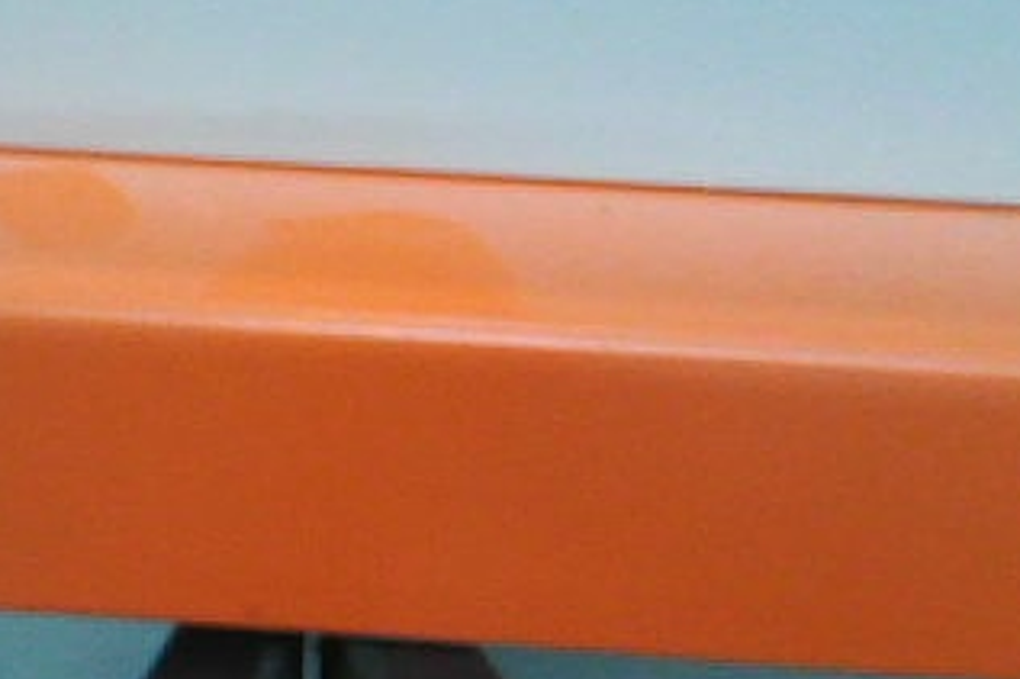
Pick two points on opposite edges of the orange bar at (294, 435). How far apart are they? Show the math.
Real size: about 3.0 cm
Edges: (283, 626), (309, 176)
Size in the image = sqrt((309 - 283)^2 + (626 - 176)^2) = 451 px
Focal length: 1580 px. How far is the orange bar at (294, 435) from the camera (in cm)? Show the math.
Distance from the camera = focal length * real size / size in the image = 1580 * 3.0 / 451 = 10.5 cm
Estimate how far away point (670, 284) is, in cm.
10.0
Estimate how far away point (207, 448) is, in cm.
9.6
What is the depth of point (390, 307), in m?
0.096
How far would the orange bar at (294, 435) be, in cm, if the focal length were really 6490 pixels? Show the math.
Distance from the camera = focal length * real size / size in the image = 6490 * 3.0 / 451 = 43.2 cm
